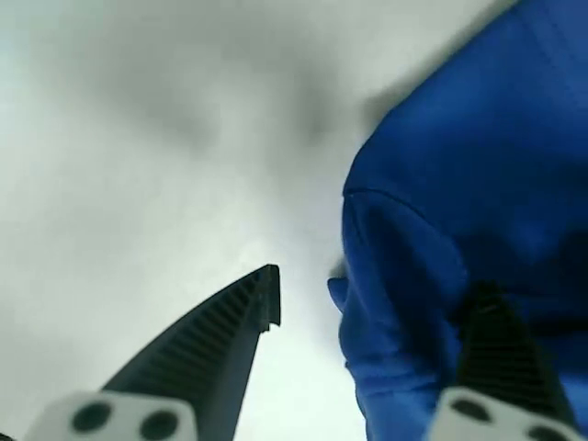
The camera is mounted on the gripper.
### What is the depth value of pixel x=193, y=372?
Around 0.089 meters

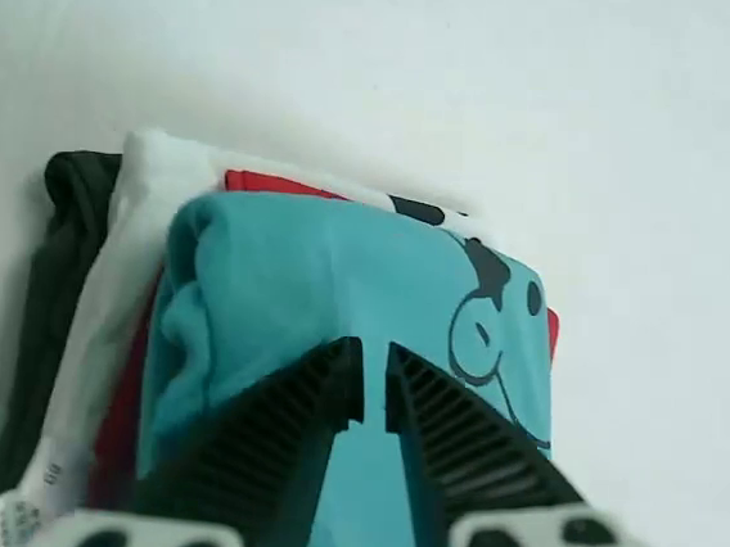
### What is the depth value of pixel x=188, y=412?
Around 0.130 meters

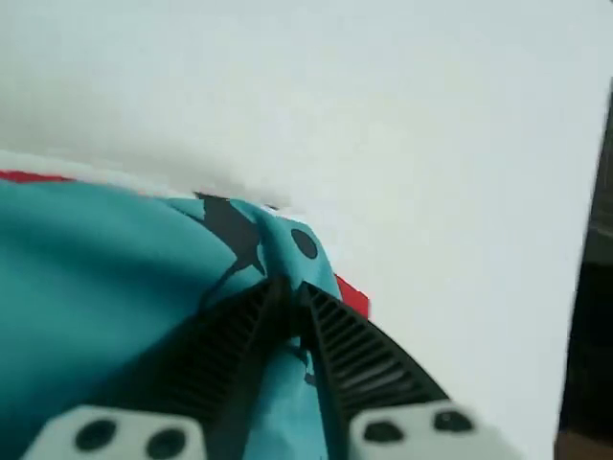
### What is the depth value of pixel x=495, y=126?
Around 0.239 meters

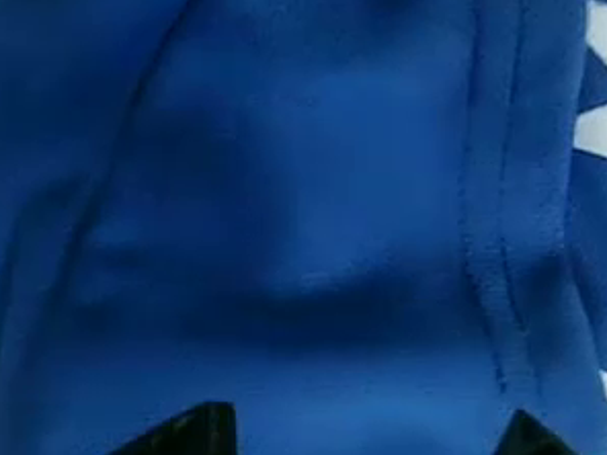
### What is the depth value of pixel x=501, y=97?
Around 0.185 meters

